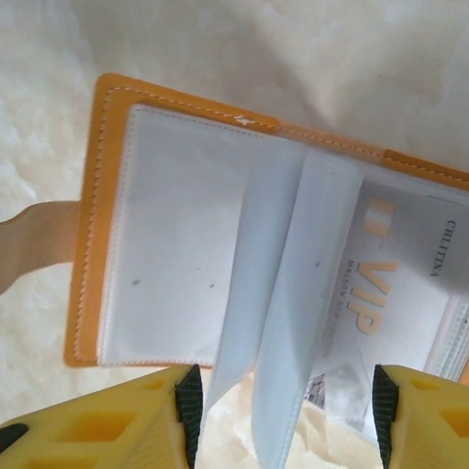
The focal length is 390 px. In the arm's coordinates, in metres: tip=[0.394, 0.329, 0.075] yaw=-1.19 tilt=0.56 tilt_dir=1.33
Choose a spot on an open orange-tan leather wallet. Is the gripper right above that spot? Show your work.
Open orange-tan leather wallet: pixel (105, 225)
Spot straight below the gripper: (306, 365)
Offset right in the image: about -0.068 m
Offset up in the image: about 0.036 m
Image right, in the arm's axes = (cos(yaw), sin(yaw)) = (cos(-1.19), sin(-1.19)) = (0.372, -0.928)
Image up, in the arm's axes = (-sin(yaw), cos(yaw)) = (0.928, 0.372)
Move = offset right * image right + offset up * image up = -0.068 * (0.372, -0.928) + 0.036 * (0.928, 0.372) = (0.008, 0.076) m
Goal = tip + move = (0.394, 0.329) + (0.008, 0.076) = (0.402, 0.405) m
Length of the move = sqrt(0.008^2 + 0.076^2) = 0.076 m
Lined up (within 0.02 m)? 0.076 >= 0.02, so no
